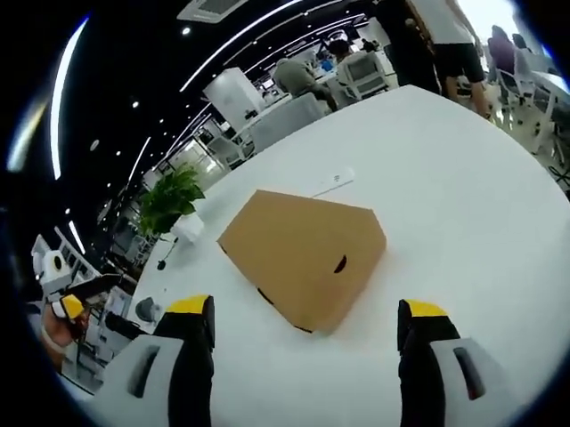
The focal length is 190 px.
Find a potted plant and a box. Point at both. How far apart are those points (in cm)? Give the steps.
Potted plant: pixel (166, 208), depth ≈ 61.0 cm
Box: pixel (309, 253), depth ≈ 21.9 cm
Offset in the image plane ≈ 52.9 cm
Depth offset = 61.0 - 21.9 = 39.1 cm
Distance = √(offset in the image plane² + depth offset²) = √(52.9² + 39.1²) = 65.8 cm
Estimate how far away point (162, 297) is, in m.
0.591
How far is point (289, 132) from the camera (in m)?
0.985
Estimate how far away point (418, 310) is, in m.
0.080
